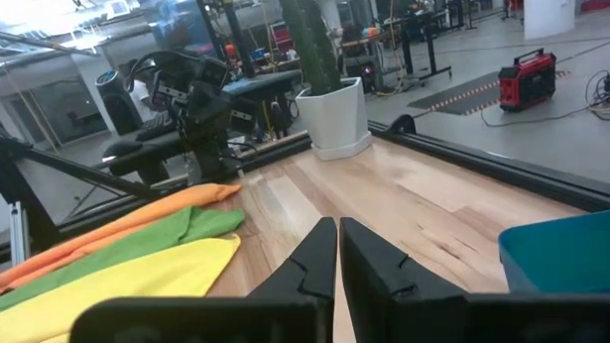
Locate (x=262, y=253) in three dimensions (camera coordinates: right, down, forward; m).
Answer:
(-0.057, 0.109, 0.430)

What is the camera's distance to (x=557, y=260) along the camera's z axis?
0.824 feet

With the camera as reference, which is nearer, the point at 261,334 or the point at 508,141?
the point at 261,334

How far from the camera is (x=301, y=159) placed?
73.1 cm

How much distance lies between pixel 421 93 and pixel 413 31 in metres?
1.176

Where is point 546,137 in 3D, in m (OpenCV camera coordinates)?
(1.691, -0.240, 2.237)

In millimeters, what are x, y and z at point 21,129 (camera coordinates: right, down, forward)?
(-3291, -489, 3713)

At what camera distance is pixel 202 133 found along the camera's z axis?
0.683 m

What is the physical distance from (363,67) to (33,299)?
189.92 inches

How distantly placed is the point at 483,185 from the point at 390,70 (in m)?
4.716

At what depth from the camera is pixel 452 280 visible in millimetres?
300

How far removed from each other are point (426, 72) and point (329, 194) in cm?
469.0

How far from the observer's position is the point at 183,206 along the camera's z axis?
61.6cm

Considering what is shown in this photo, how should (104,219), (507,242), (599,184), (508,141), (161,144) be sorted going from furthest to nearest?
(508,141) → (161,144) → (104,219) → (599,184) → (507,242)

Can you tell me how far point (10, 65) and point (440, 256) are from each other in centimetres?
482.9

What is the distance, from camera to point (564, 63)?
355.0cm

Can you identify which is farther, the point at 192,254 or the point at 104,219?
the point at 104,219

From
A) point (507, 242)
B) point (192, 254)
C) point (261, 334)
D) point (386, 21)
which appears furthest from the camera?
point (386, 21)

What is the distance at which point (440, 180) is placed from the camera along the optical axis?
1.555 ft

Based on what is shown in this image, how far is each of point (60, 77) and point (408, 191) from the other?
4.607 meters

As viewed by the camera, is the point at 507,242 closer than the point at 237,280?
Yes

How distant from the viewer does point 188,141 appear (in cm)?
68.3

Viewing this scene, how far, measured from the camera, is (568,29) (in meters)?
4.573
